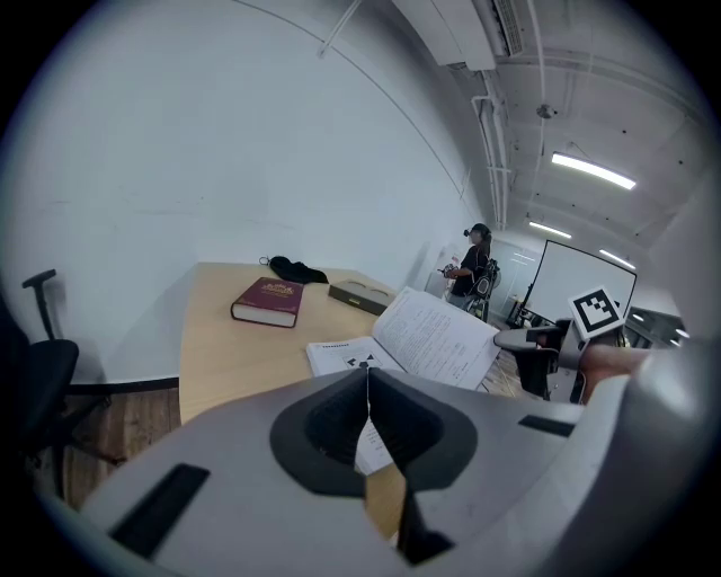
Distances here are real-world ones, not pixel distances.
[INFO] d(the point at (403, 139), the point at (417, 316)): 151cm
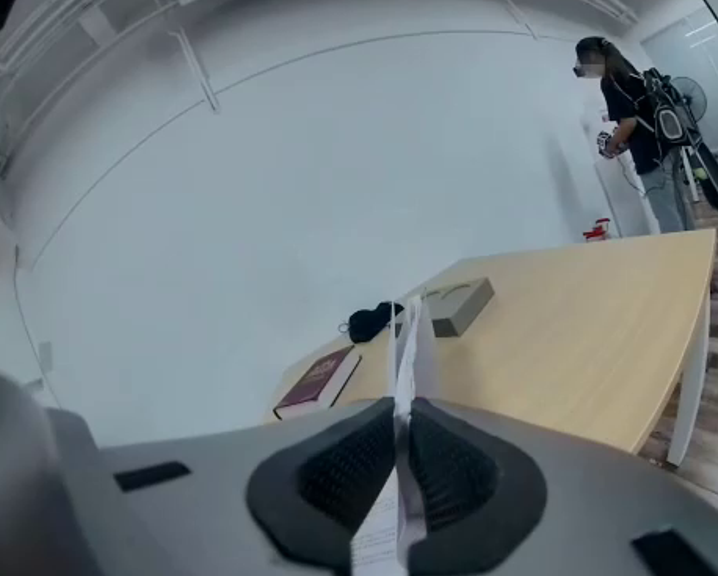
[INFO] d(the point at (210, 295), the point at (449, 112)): 152cm
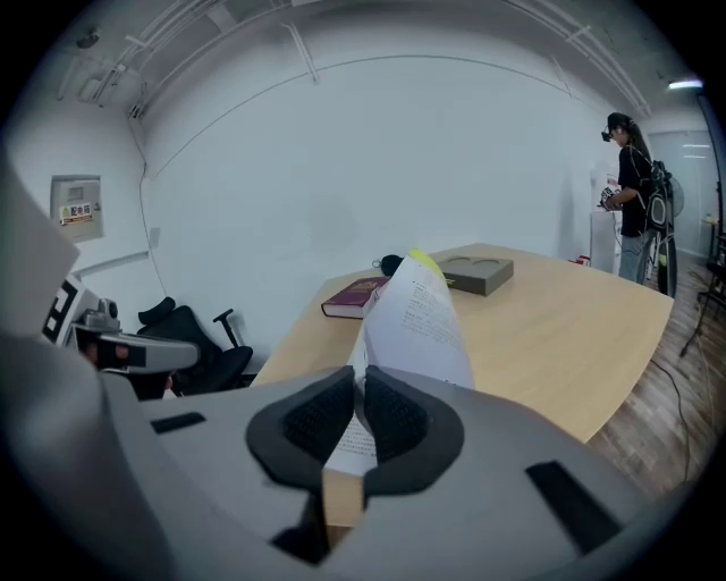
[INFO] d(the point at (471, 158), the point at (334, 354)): 126cm
